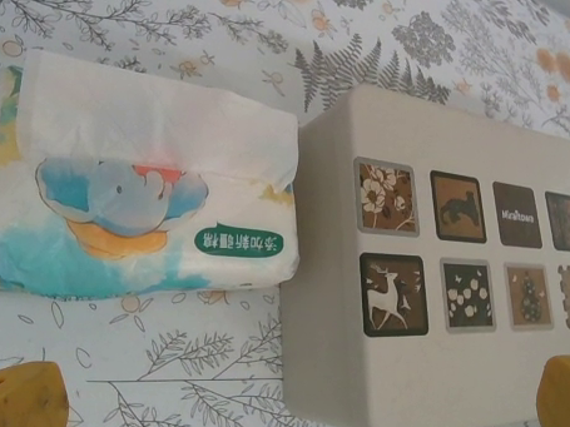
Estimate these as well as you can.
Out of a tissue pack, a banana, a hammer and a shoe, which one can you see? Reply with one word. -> Tissue
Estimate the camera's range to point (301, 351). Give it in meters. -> Approximately 0.275 m
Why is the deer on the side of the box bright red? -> The deer isn't red; it's white on a brown background.
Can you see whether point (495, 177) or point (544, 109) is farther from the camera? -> Point (544, 109)
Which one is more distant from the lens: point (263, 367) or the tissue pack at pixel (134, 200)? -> Point (263, 367)
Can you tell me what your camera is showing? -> A soft pack of tissues with a cartoon elephant on it lies beside a pale box decorated with small square pictures, on a surface with a plant pattern.
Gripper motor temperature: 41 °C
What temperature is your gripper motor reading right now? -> 41 °C
